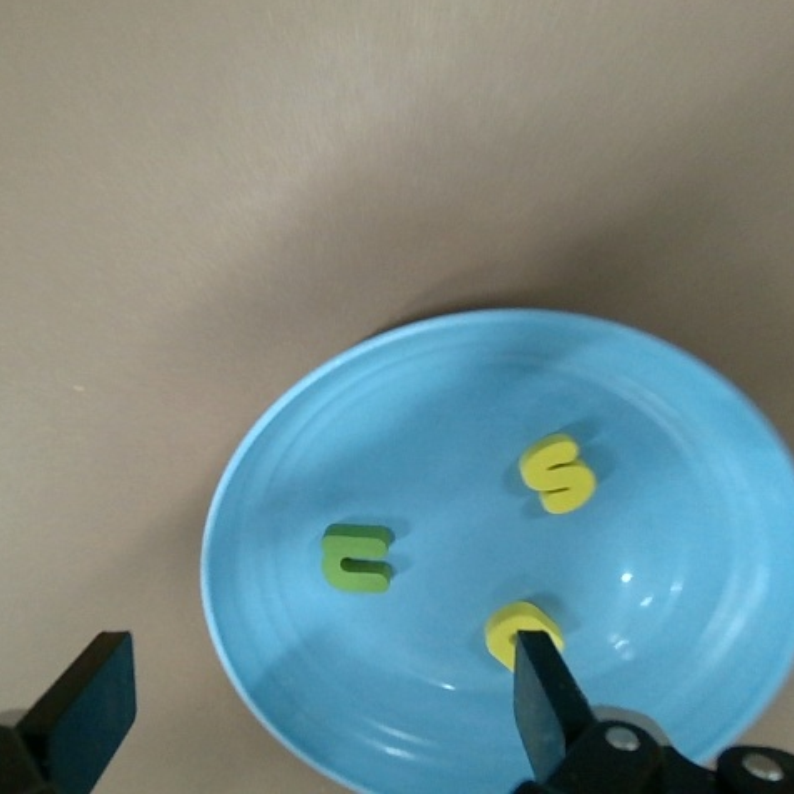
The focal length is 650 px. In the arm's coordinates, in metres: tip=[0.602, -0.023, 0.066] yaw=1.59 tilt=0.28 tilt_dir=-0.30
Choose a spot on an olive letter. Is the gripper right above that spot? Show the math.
Olive letter: pixel (359, 556)
Where the gripper would land: (353, 513)
Gap right in the image ~ 0.002 m
Gap up in the image ~ -0.018 m
Image right, in the arm's axes = (cos(yaw), sin(yaw)) = (cos(1.59), sin(1.59)) = (-0.019, 1.000)
Image up, in the arm's axes = (-sin(yaw), cos(yaw)) = (-1.000, -0.019)
Move = gap right * image right + gap up * image up = 0.002 * (-0.019, 1.000) + (-0.018) * (-1.000, -0.019) = (0.018, 0.002) m
Goal = tip + move = (0.602, -0.023) + (0.018, 0.002) = (0.620, -0.021) m
Length of the move = sqrt(0.018**2 + 0.002**2) = 0.018 m
Lined up (within 0.02 m)? 0.018 < 0.02, so yes
